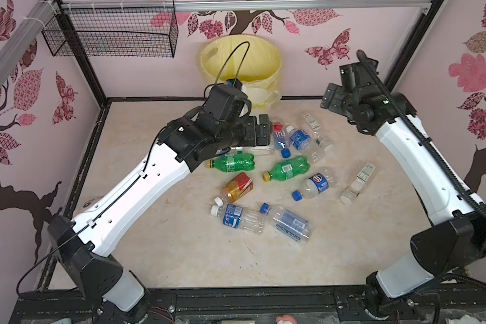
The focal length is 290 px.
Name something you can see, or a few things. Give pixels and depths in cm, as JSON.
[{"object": "pink white small toy", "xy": [287, 323], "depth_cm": 68.4}, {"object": "black wire basket", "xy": [140, 18], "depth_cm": 94.3}]
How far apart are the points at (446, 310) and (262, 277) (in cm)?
46.9
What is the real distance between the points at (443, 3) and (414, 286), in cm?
84.6
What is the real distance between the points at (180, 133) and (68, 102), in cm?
72.9
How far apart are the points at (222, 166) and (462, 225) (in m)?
0.665
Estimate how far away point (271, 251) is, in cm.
85.2
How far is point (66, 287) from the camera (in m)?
0.796
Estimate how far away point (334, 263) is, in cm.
83.0
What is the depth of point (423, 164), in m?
0.475
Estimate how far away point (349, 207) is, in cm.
93.4
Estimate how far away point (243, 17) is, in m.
1.010
